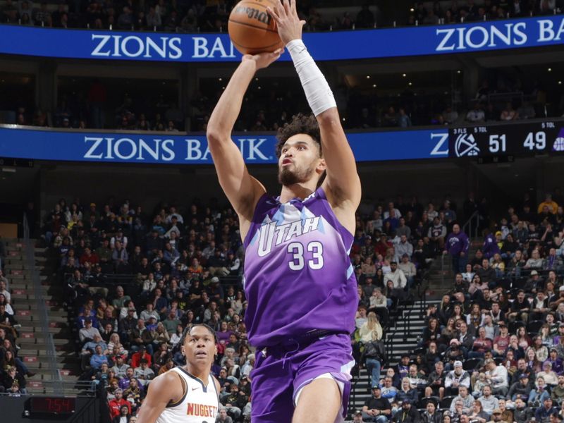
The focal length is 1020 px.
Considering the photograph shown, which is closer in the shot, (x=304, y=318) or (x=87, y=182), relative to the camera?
(x=304, y=318)

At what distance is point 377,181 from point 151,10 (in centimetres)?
952

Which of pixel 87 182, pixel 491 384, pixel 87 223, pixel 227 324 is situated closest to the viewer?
pixel 491 384

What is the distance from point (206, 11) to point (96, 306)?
12650 millimetres

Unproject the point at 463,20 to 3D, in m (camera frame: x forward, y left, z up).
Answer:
(31.73, -5.64, 5.94)

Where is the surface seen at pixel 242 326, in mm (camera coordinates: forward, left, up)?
(23828, 929, -2671)

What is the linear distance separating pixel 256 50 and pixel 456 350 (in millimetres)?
15555

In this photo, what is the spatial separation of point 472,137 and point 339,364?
2583 centimetres

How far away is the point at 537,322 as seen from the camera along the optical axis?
21.2m

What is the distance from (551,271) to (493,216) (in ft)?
42.8

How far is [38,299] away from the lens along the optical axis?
2861cm

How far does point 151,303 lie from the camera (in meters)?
25.5

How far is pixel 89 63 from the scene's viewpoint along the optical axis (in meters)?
34.7

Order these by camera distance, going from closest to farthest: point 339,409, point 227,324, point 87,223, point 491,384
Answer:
1. point 339,409
2. point 491,384
3. point 227,324
4. point 87,223

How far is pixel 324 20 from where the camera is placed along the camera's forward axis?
116 ft

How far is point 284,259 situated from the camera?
5.81 meters

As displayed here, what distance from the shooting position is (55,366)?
84.0ft

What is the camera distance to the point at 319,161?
6152 mm

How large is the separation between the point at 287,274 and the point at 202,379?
135 inches

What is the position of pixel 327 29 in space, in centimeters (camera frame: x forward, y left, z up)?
(3328, -148, 593)

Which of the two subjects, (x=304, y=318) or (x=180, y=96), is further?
(x=180, y=96)

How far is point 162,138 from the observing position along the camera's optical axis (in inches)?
1284
